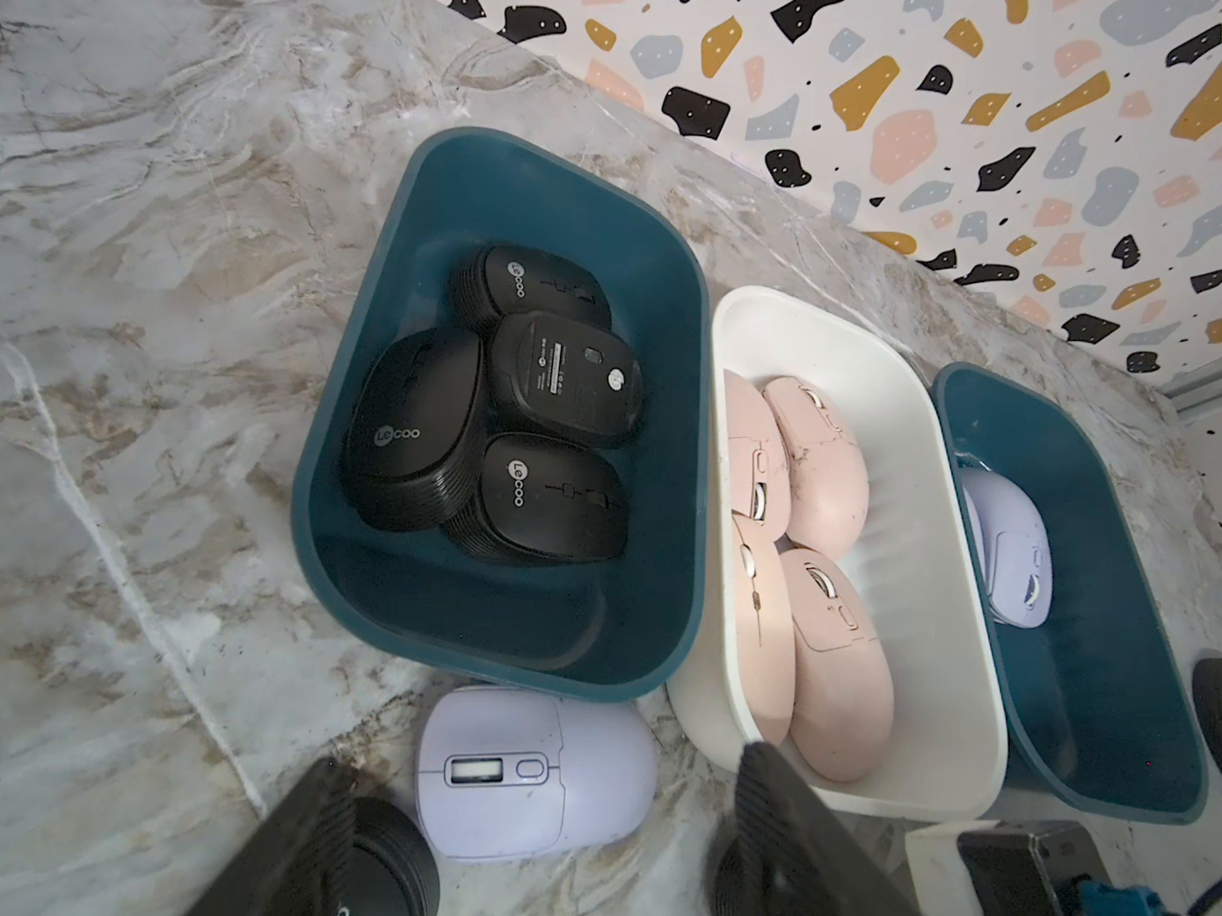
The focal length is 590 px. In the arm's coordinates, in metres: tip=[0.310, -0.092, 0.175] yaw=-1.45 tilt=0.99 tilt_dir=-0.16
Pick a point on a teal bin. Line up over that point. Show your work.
Teal bin: pixel (569, 199)
Spot straight below the gripper: (368, 773)
Error right in the image: about 0.066 m
Error up in the image: about 0.259 m
Image right, in the arm's axes = (cos(yaw), sin(yaw)) = (cos(-1.45), sin(-1.45)) = (0.121, -0.993)
Image up, in the arm's axes = (-sin(yaw), cos(yaw)) = (0.993, 0.121)
Move = error right * image right + error up * image up = 0.066 * (0.121, -0.993) + 0.259 * (0.993, 0.121) = (0.265, -0.034) m
New position = tip + move = (0.310, -0.092) + (0.265, -0.034) = (0.575, -0.126) m
Length of the move = sqrt(0.265^2 + (-0.034)^2) = 0.267 m
Lined up before the move (within 0.02 m)? 0.267 >= 0.02, so no
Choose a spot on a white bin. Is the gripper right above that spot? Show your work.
White bin: pixel (926, 556)
Spot straight below the gripper: (368, 773)
Error right in the image: about 0.287 m
Error up in the image: about 0.101 m
Image right, in the arm's axes = (cos(yaw), sin(yaw)) = (cos(-1.45), sin(-1.45)) = (0.121, -0.993)
Image up, in the arm's axes = (-sin(yaw), cos(yaw)) = (0.993, 0.121)
Move = error right * image right + error up * image up = 0.287 * (0.121, -0.993) + 0.101 * (0.993, 0.121) = (0.135, -0.273) m
New position = tip + move = (0.310, -0.092) + (0.135, -0.273) = (0.445, -0.365) m
Length of the move = sqrt(0.135^2 + (-0.273)^2) = 0.305 m
Lined up (within 0.02 m)? 0.305 >= 0.02, so no
